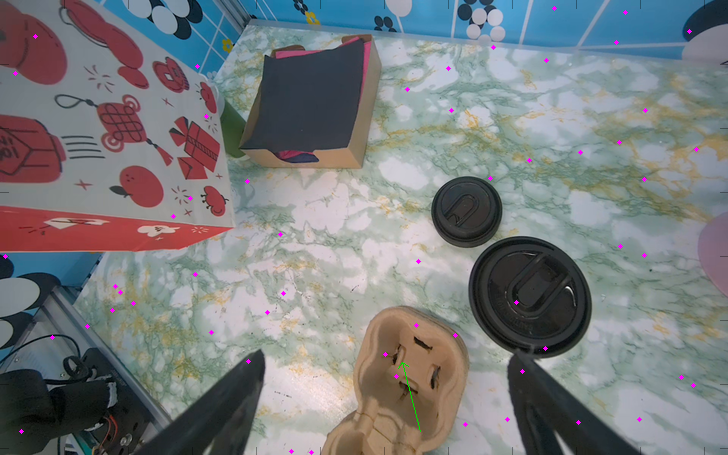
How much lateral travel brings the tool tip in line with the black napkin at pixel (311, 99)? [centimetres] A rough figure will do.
That's 12 cm left.
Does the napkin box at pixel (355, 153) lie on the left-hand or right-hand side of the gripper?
Left for the napkin box at pixel (355, 153).
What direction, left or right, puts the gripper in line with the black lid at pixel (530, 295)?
Pretty sure it's right.
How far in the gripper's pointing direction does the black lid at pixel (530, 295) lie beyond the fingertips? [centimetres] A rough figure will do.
The black lid at pixel (530, 295) is 9 cm ahead.
